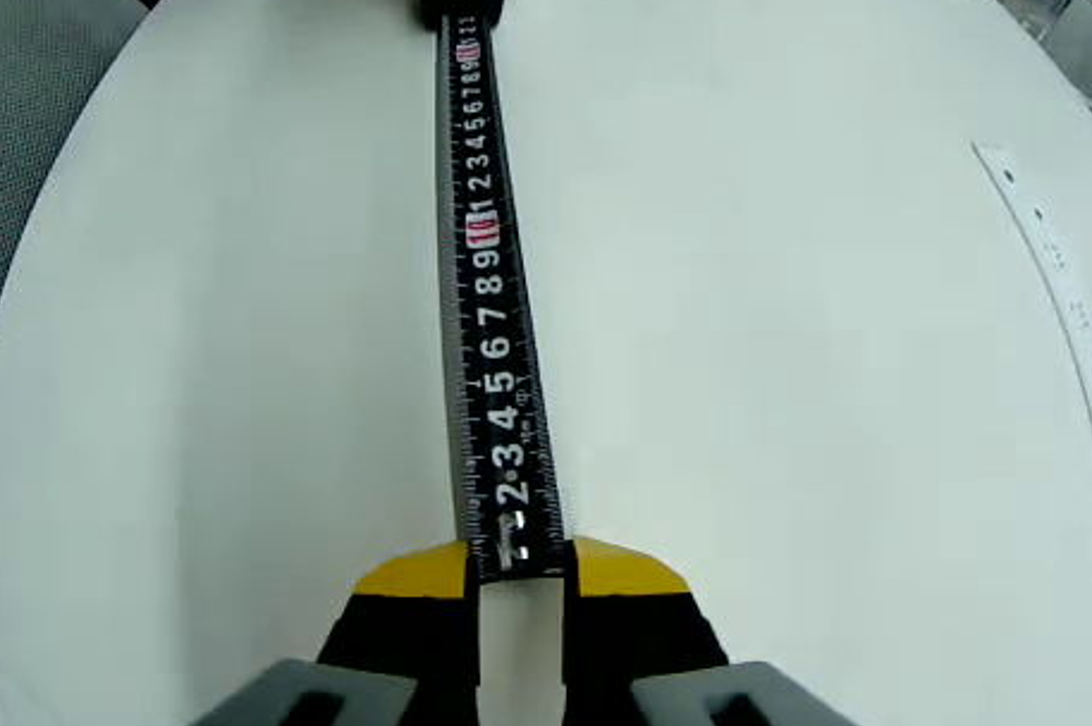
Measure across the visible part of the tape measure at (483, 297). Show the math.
True span ≈ 2.4 cm
Opposite edges: (444, 304), (526, 291)
Apparent span = sqrt((526 - 444)^2 + (304 - 291)^2) = 83 px
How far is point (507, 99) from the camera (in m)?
0.206
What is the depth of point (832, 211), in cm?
18.9
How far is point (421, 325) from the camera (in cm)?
15.7
